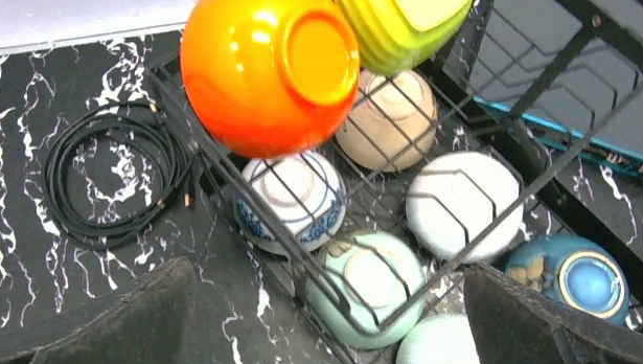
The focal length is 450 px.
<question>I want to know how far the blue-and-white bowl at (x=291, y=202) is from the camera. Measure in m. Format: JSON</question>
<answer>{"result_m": 0.421}</answer>
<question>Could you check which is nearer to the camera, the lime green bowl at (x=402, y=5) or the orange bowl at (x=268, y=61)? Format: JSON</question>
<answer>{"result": "orange bowl"}</answer>
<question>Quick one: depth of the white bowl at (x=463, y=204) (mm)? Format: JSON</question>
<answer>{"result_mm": 417}</answer>
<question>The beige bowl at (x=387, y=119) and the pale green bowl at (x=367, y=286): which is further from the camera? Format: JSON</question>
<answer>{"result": "beige bowl"}</answer>
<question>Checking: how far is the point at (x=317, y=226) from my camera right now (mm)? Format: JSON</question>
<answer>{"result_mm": 436}</answer>
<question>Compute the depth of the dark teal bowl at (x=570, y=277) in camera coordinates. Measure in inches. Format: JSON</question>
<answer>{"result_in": 15.3}</answer>
